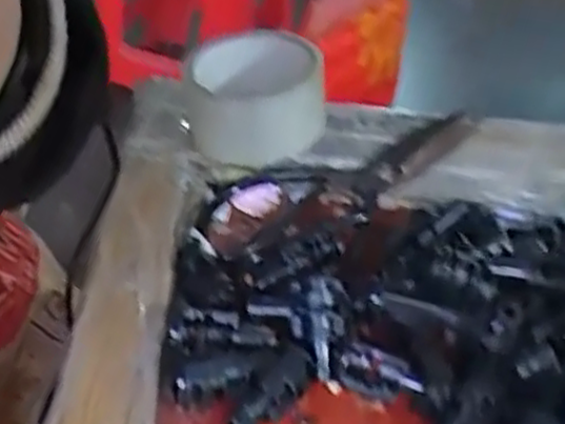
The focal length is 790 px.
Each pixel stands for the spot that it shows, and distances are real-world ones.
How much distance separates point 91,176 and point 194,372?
108.1 cm

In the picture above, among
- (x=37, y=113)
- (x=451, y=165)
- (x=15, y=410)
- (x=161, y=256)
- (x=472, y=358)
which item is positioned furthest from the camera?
(x=15, y=410)

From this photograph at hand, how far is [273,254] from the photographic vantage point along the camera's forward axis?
1.487 feet

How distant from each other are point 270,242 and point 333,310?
8.7 centimetres

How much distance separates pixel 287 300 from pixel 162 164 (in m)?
0.140

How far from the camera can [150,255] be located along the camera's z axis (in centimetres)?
43.7

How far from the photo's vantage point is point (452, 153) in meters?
0.512

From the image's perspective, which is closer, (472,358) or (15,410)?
(472,358)

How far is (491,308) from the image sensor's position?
1.320 feet

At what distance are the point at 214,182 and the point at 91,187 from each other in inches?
37.60

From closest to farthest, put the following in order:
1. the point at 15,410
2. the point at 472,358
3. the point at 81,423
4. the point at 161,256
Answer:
1. the point at 81,423
2. the point at 472,358
3. the point at 161,256
4. the point at 15,410

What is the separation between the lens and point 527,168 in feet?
1.694

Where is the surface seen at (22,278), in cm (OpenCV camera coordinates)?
(-28.4, 7.3, 85.2)

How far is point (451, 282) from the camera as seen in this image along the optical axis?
41.4 centimetres

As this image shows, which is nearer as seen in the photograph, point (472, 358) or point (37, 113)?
point (37, 113)

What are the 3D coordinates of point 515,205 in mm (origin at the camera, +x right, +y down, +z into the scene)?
(147, -4, 511)

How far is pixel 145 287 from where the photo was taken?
0.411 m

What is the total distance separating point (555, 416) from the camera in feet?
1.241

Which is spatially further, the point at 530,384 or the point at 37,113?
the point at 530,384

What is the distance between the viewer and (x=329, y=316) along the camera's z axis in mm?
400

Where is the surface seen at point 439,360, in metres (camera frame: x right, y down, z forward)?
(0.079, 0.075, 0.406)

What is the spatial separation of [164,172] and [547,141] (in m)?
0.254
